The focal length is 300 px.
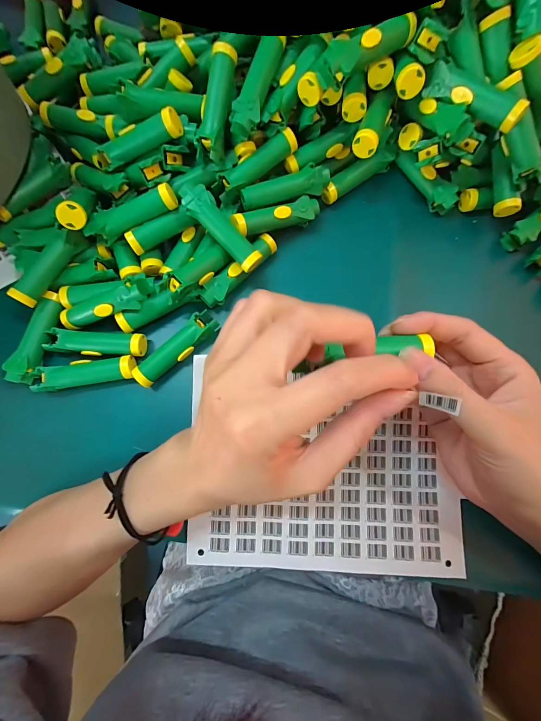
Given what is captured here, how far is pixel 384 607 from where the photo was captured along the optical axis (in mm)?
331

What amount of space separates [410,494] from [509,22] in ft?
1.175

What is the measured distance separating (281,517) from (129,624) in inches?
17.31

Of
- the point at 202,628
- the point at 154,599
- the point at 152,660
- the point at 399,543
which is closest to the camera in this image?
the point at 399,543

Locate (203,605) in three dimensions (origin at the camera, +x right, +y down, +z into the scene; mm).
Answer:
(-72, 264, 328)

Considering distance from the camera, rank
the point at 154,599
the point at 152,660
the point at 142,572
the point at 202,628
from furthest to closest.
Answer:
1. the point at 142,572
2. the point at 154,599
3. the point at 202,628
4. the point at 152,660

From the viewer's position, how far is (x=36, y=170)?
0.285 metres

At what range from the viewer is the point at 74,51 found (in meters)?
0.272

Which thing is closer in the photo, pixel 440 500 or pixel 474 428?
pixel 474 428

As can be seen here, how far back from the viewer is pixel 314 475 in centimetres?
14.9

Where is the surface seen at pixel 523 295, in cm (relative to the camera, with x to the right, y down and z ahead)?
(24.2, -6.2, 29.1)

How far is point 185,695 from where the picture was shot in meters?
0.234

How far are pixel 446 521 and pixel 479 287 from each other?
0.223 metres

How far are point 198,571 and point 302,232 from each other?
0.396 metres

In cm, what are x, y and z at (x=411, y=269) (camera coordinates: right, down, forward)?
(14.9, -9.6, 32.1)

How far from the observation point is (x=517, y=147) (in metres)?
0.242

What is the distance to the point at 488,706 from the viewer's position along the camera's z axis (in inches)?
24.49

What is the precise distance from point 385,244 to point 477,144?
0.100 metres

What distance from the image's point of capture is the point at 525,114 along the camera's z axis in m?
0.229

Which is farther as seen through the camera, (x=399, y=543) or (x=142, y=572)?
(x=142, y=572)

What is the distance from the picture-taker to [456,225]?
300mm

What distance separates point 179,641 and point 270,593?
0.344 ft

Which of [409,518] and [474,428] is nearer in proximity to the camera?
[474,428]
